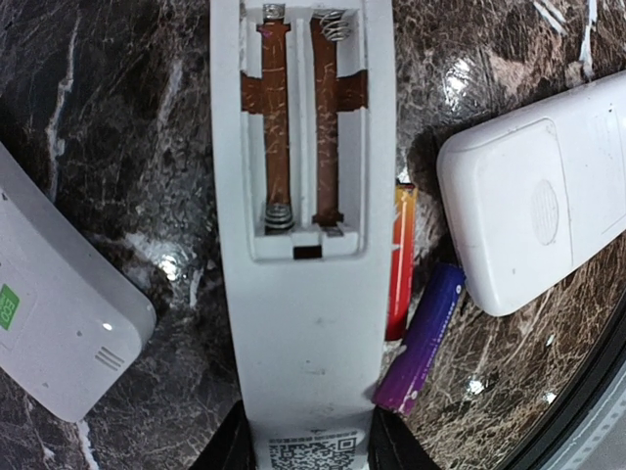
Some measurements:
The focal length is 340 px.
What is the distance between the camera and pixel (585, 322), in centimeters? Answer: 11.3 cm
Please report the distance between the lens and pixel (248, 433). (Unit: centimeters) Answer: 8.1 cm
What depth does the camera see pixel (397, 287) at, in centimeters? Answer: 8.2 cm
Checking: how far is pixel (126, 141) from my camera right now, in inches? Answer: 3.0 in
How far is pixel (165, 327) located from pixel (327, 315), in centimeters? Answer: 5.0 cm
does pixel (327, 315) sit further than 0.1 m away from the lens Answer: no
